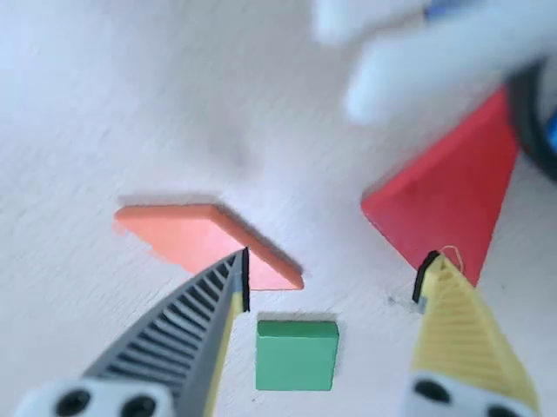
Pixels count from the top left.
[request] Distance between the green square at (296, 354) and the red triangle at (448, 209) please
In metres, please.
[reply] 0.083 m
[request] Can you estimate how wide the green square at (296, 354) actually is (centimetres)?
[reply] 3.3 cm
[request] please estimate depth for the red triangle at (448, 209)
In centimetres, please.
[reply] 14.0 cm
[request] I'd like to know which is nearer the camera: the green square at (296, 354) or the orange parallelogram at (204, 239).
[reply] the orange parallelogram
